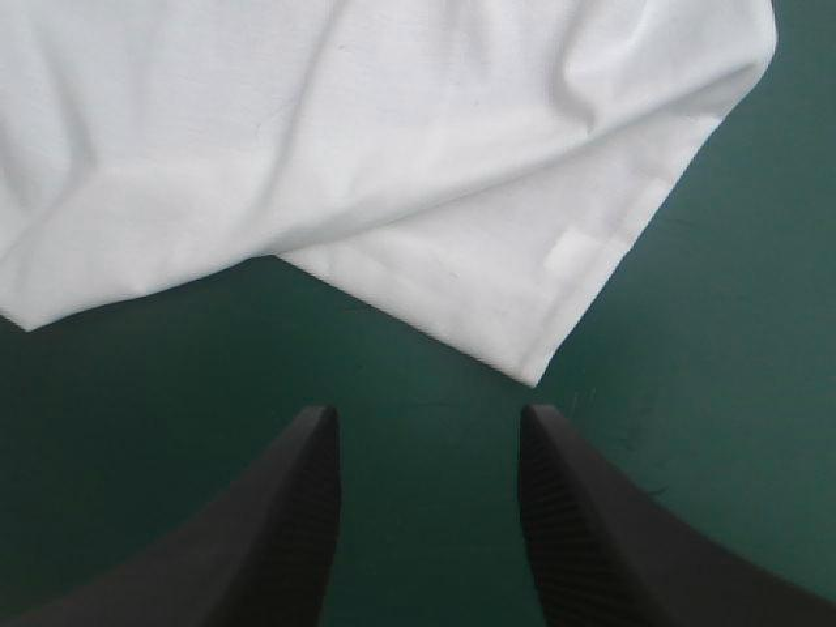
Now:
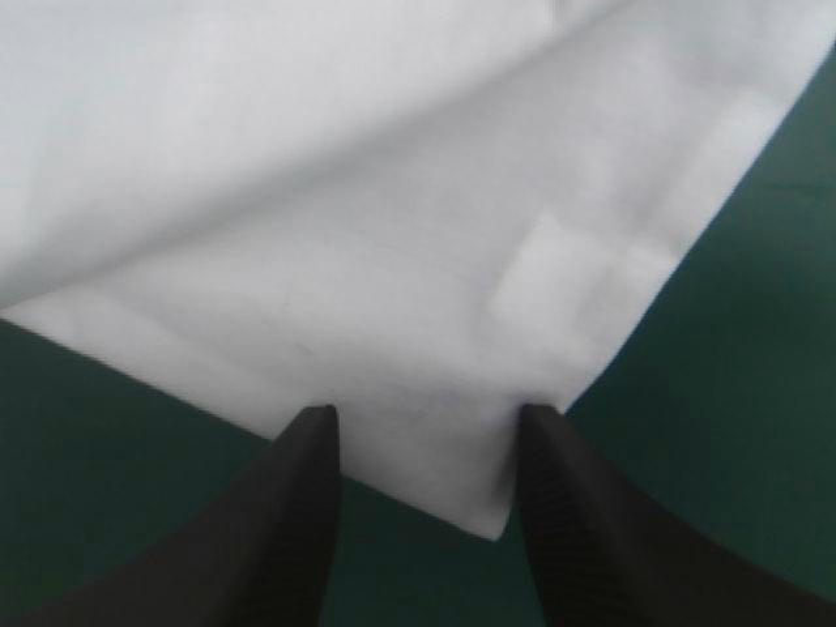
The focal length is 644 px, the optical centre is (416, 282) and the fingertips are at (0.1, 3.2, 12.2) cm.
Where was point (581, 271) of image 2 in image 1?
[586, 250]
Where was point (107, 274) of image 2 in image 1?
[357, 236]
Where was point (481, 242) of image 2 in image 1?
[541, 234]
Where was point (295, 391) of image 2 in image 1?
[445, 296]
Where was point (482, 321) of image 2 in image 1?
[539, 270]
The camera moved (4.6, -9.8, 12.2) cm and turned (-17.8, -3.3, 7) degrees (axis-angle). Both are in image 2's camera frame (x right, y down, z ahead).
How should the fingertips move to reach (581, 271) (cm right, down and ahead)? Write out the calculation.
Same point in image 1: (586, 250)
Lens distortion: small
Corrected for the turn = (586, 250) rotated by (17.8, 3.3, -7) degrees = (622, 12)
Disparity in y = 12 - 271 = -259 px
Pixels from centre = 12 - 282 = -270 px
Depth = (focal length * move down - pixels from centre * move ahead) / disparity = (644 * (-9.8) - (-270) * 12.2) / (-259) = (-6311.2 - (-3294)) / (-259) = -3017.2 / (-259) = 11.6 cm
Right of the camera = (x - centre x) * depth / focal length = (581 - 416) * 11.6 / 644 = 3.0 cm
Down from the camera = (y - centre y) * depth / focal length = (271 - 282) * 11.6 / 644 = -0.2 cm
Offset = (right, down, depth) - fingertips = (3.0, -0.2, 11.6) - (0.1, 3.2, 12.2) = (2.9, -3.4, -0.6) cm
Would closing now pinch that exact spot? no
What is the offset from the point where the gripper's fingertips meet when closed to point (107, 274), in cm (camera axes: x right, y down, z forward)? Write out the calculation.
Same point in image 1: (357, 236)
Lens distortion: small
Corrected for the turn = (357, 236) rotated by (17.8, 3.3, -7) degrees = (373, 30)
Disparity in x = 373 - 107 = 266 px
Pixels from centre = 373 - 416 = -43 px
Depth = (focal length * move right - pixels from centre * move ahead) / disparity = (644 * 4.6 - (-43) * 12.2) / 266 = (2962.4 - (-524.6)) / 266 = 3487 / 266 = 13.1 cm
Right of the camera = (x - centre x) * depth / focal length = (107 - 416) * 13.1 / 644 = -6.3 cm
Down from the camera = (y - centre y) * depth / focal length = (274 - 282) * 13.1 / 644 = -0.2 cm
Offset = (right, down, depth) - fingertips = (-6.3, -0.2, 13.1) - (0.1, 3.2, 12.2) = (-6.4, -3.4, 0.9) cm
Would closing now pinch that exact spot? no
